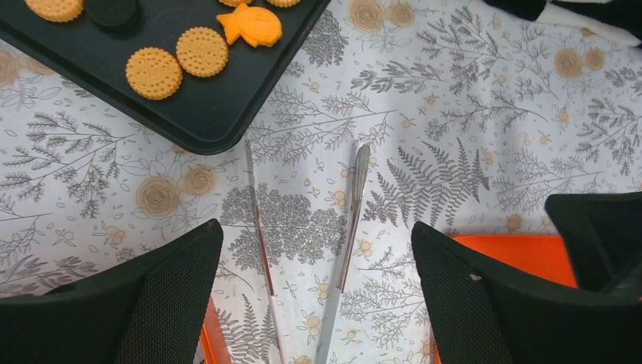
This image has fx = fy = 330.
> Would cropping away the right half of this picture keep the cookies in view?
Yes.
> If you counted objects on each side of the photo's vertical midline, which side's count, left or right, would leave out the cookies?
Right.
